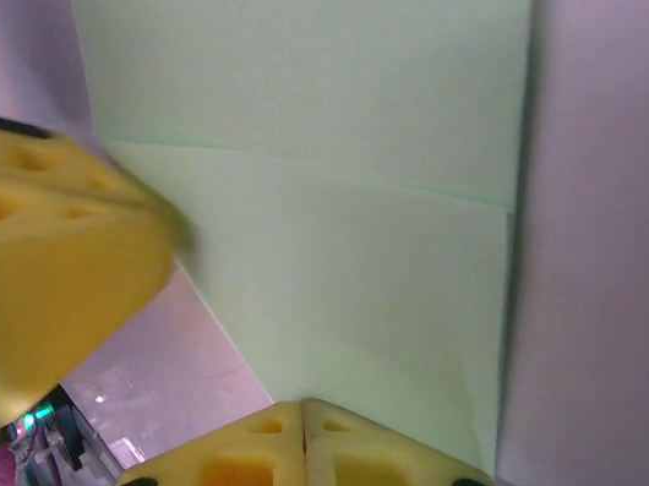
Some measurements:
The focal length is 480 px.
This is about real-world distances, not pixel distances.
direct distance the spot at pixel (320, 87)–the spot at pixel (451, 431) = 0.051 m.
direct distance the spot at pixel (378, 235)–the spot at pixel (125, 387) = 0.157 m.
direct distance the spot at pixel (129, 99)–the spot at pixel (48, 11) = 0.041 m.
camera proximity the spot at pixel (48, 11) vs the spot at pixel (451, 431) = The spot at pixel (451, 431).
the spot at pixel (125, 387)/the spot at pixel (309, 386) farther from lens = The spot at pixel (125, 387).
